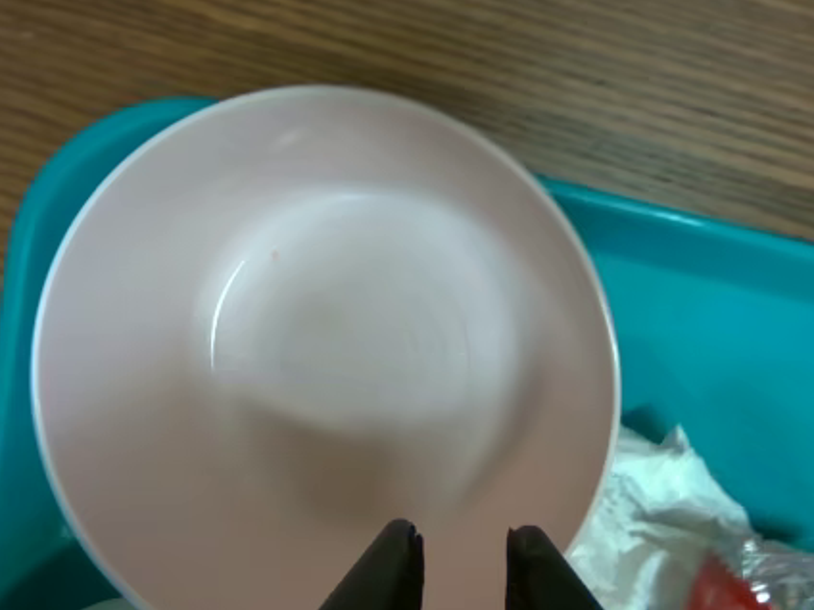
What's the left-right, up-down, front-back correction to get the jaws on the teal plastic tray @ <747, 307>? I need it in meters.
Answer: 0.080 m to the right, then 0.001 m up, then 0.089 m forward
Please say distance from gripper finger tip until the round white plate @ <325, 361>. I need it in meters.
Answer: 0.085 m
